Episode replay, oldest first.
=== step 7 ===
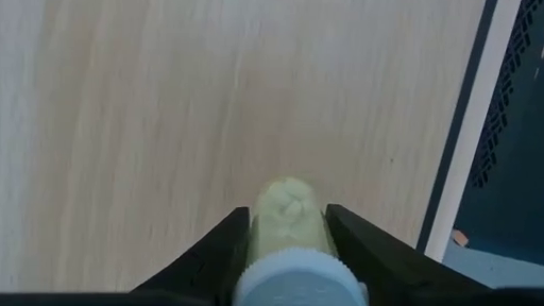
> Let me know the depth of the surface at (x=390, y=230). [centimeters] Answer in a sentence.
The surface at (x=390, y=230) lies at roughly 13.1 cm from the camera.
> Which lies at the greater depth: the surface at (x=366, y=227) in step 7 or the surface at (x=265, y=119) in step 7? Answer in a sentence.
Comparing the surface at (x=366, y=227) in step 7 with the surface at (x=265, y=119) in step 7, the object at greater depth is the surface at (x=265, y=119) in step 7.
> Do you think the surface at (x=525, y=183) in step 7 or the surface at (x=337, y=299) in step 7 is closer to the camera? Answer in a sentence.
Between the surface at (x=525, y=183) in step 7 and the surface at (x=337, y=299) in step 7, the one closer to the camera is the surface at (x=337, y=299) in step 7.
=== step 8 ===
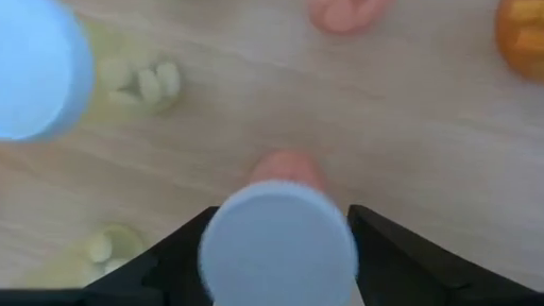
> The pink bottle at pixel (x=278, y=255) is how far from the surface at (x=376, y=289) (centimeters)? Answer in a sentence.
The vector from the surface at (x=376, y=289) to the pink bottle at pixel (x=278, y=255) has a length of 3.2 cm.
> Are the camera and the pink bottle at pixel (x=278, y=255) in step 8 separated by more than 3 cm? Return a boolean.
True
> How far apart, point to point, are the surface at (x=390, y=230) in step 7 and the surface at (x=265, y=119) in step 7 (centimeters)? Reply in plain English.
Straight-line distance, the surface at (x=390, y=230) in step 7 to the surface at (x=265, y=119) in step 7: 6.4 cm.
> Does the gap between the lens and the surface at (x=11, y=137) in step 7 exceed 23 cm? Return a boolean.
False
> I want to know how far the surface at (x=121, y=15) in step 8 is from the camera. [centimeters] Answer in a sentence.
The surface at (x=121, y=15) in step 8 has a depth from the camera of 12.5 cm.
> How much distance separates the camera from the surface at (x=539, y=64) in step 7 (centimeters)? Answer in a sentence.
The camera's distance to the surface at (x=539, y=64) in step 7 comes out to 47.5 cm.
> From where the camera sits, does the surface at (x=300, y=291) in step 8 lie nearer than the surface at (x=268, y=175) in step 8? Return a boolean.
True
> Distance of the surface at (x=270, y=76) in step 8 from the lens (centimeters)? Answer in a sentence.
From the lens, the surface at (x=270, y=76) in step 8 is about 12.2 cm away.
